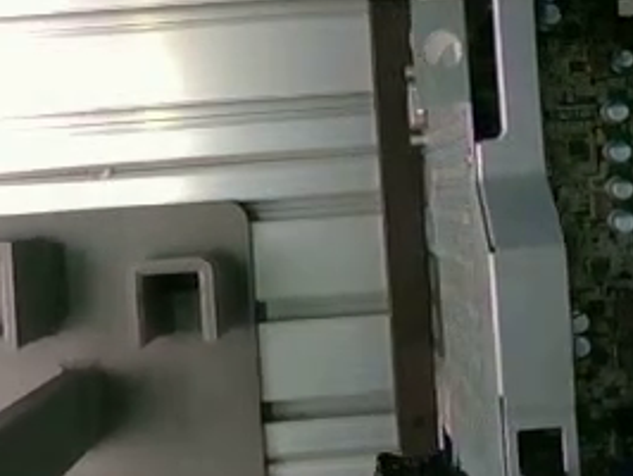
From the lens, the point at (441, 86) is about 0.22 m away.
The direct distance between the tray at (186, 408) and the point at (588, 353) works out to 0.16 m.
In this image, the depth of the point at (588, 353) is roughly 0.35 m.
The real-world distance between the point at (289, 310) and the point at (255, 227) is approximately 0.04 m.
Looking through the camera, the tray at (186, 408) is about 0.37 m away.
